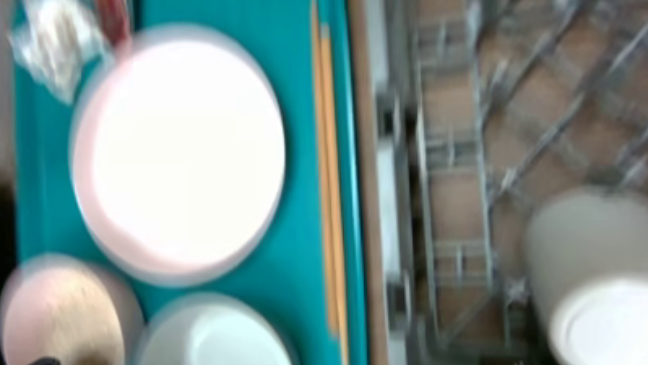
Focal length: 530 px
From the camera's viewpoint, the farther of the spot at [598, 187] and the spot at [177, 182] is the spot at [177, 182].
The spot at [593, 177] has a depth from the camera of 32 centimetres.
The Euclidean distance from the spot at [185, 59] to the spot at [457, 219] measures 23 centimetres.
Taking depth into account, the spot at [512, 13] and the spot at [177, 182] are 26 centimetres apart.
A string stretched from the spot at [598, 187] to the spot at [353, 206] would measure 15 centimetres.
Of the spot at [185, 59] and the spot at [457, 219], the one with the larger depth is the spot at [185, 59].
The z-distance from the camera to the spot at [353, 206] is 36 centimetres.
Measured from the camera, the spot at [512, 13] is 33 centimetres away.
